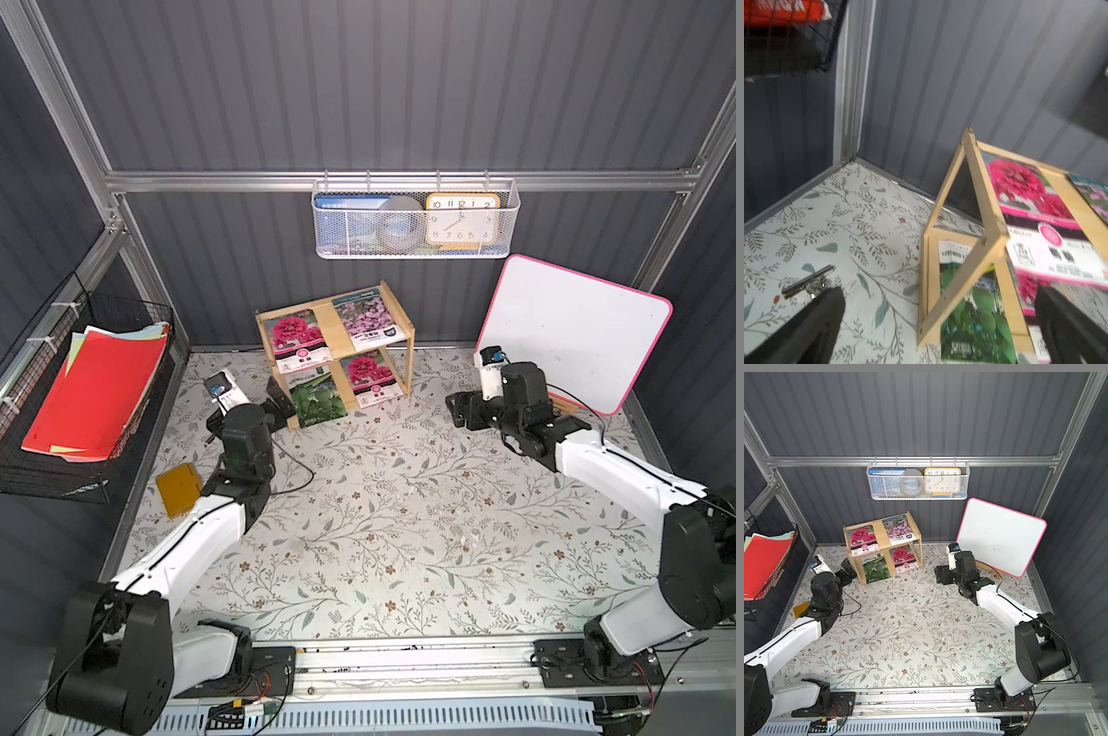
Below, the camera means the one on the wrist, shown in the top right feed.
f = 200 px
Query: fingers to the silver metal clip located at (807, 282) how far
Answer in cm. Tell me briefly.
Result: Something like 27.4 cm.
